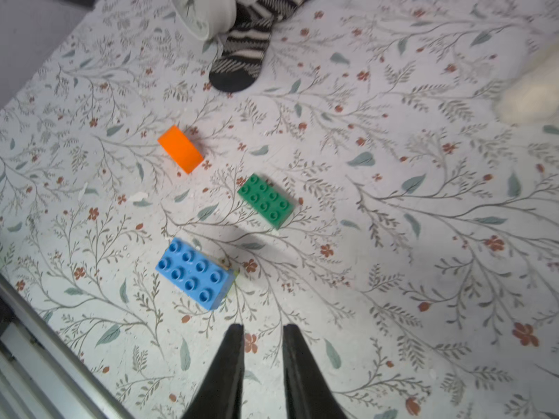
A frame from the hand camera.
Where does the light-blue brick sit, left or right, with respect to the gripper? Answer in JSON.

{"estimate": "left"}

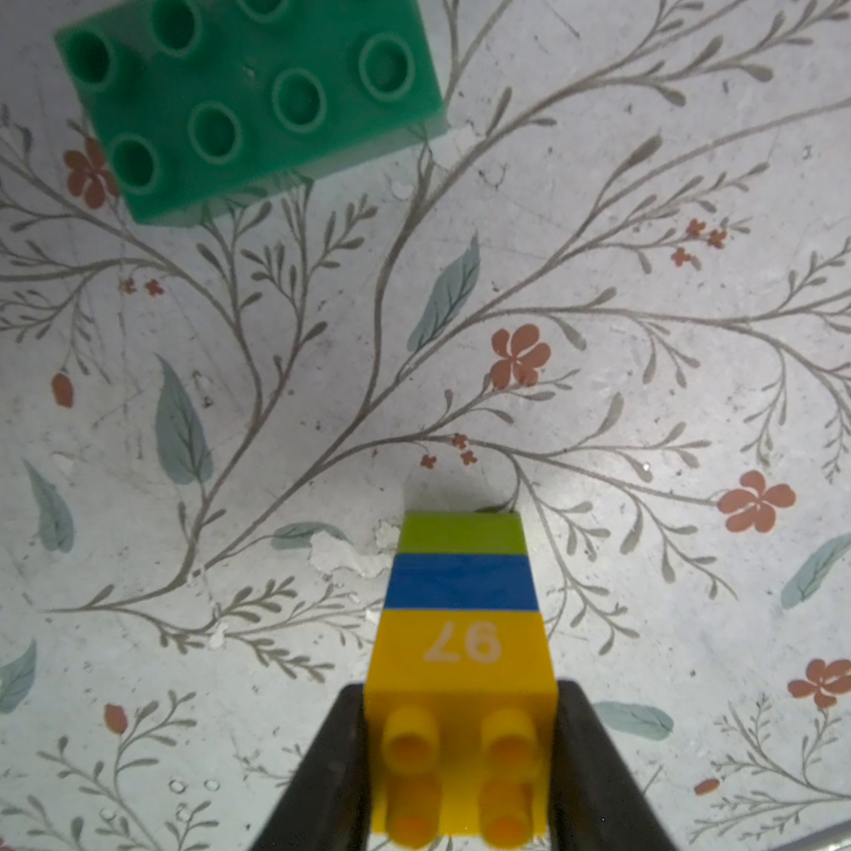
Where does the green brick at pixel (244, 80) sit, left or right, with respect to the gripper? Answer in JSON.

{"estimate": "left"}

